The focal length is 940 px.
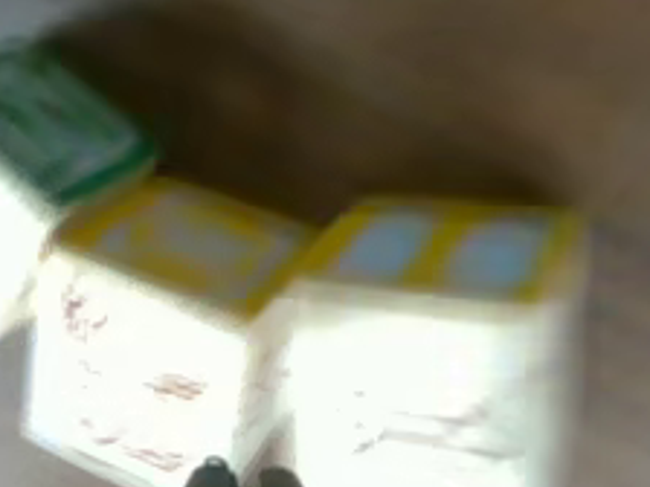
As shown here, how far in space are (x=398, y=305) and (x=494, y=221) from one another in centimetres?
2.5

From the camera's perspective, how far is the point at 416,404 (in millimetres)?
109

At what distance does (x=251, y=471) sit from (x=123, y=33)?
2.60 inches

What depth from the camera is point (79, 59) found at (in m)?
0.14

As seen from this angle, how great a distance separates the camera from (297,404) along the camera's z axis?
0.12 metres

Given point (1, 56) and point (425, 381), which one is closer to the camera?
point (425, 381)

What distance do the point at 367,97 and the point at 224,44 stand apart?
0.02m

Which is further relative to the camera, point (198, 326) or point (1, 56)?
point (1, 56)

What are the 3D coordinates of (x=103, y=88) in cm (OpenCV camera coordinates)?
(-3.5, -2.4, 14.3)

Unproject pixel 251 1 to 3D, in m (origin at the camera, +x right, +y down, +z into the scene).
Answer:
(-0.010, -0.034, 0.130)

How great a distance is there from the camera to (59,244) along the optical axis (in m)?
0.12

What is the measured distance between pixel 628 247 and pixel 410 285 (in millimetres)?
35

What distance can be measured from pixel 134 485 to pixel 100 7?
0.09 meters

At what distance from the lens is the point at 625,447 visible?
136mm

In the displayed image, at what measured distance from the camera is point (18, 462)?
180 mm

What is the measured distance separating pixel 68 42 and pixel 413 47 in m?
0.06

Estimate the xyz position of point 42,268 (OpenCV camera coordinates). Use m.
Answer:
(-0.037, 0.003, 0.121)

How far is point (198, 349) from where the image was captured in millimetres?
116

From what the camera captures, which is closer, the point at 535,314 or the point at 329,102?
the point at 535,314

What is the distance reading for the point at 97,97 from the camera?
143 millimetres

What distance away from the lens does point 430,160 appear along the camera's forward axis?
0.425 feet
